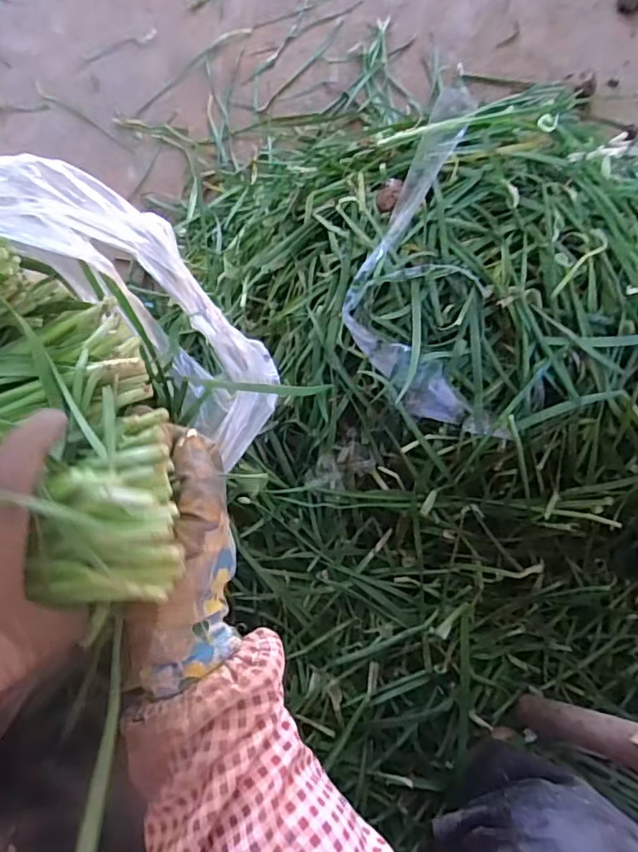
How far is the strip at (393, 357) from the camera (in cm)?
55.6
